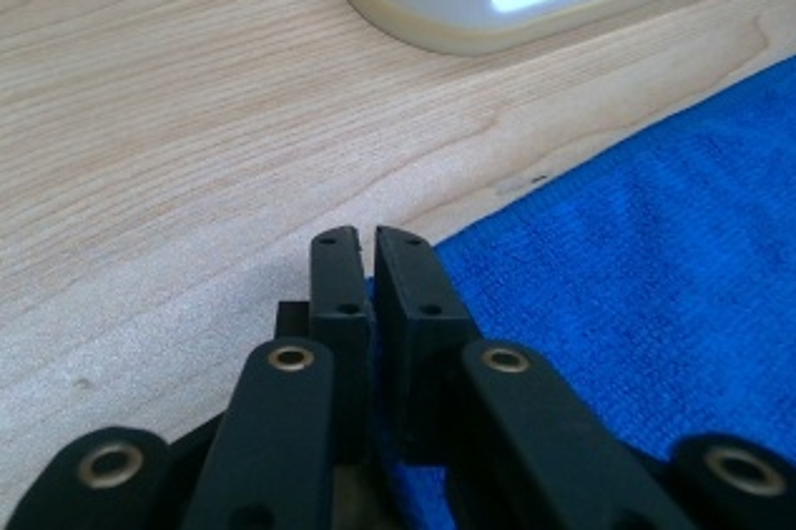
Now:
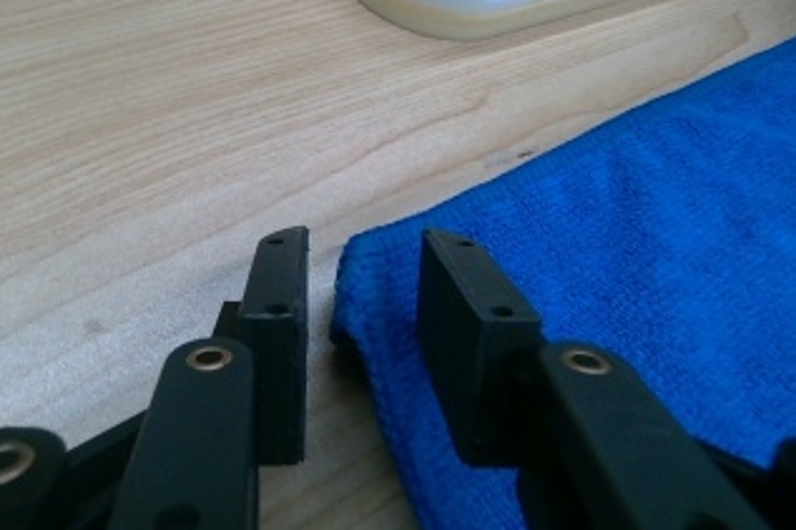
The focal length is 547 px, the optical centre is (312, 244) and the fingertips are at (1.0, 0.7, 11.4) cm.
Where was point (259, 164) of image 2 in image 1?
[259, 198]
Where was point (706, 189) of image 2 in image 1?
[731, 212]
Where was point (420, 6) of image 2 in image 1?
[425, 21]
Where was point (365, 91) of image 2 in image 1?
[369, 114]
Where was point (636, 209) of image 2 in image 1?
[657, 237]
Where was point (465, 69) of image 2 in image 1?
[474, 87]
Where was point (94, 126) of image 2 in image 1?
[83, 161]
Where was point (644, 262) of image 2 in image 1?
[666, 295]
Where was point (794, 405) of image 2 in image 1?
out of view
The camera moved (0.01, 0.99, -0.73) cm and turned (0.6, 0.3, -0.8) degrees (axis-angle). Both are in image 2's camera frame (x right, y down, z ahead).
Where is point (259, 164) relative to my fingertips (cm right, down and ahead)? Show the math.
Match in image 1: (259, 198)
Lens distortion: small
With the camera's turn undone = (259, 198) rotated by (-0.6, -0.3, 0.8) degrees = (257, 203)
Shift in y = 203 - 164 = 39 px
Pixels from centre = 203 - 244 = -41 px
Depth = (focal length * move down - pixels from centre * move ahead) / shift = (547 * 0.99 - (-41) * (-0.73)) / 39 = (541.53 - 29.93) / 39 = 511.6 / 39 = 13.1 cm
Right of the camera = (x - centre x) * depth / focal length = (259 - 312) * 13.1 / 547 = -1.3 cm
Down from the camera = (y - centre y) * depth / focal length = (164 - 244) * 13.1 / 547 = -1.9 cm
From the fingertips = (right, down, depth) - fingertips = (-1.3, -1.9, 13.1) - (1.0, 0.7, 11.4) = (-2.3, -2.6, 1.7) cm
Is that point where the fingertips would close? no
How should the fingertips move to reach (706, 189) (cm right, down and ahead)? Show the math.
Match in image 1: (731, 212)
Lens distortion: small
With the camera's turn undone = (731, 212) rotated by (-0.6, -0.3, 0.8) degrees = (727, 224)
Shift in y = 224 - 189 = 35 px
Pixels from centre = 224 - 244 = -20 px
Depth = (focal length * move down - pixels from centre * move ahead) / shift = (547 * 0.99 - (-20) * (-0.73)) / 35 = (541.53 - 14.6) / 35 = 526.93 / 35 = 15.1 cm
Right of the camera = (x - centre x) * depth / focal length = (706 - 312) * 15.1 / 547 = 10.9 cm
Down from the camera = (y - centre y) * depth / focal length = (189 - 244) * 15.1 / 547 = -1.5 cm
From the fingertips = (right, down, depth) - fingertips = (10.9, -1.5, 15.1) - (1.0, 0.7, 11.4) = (9.9, -2.2, 3.7) cm
Is that point where the fingertips would close? no
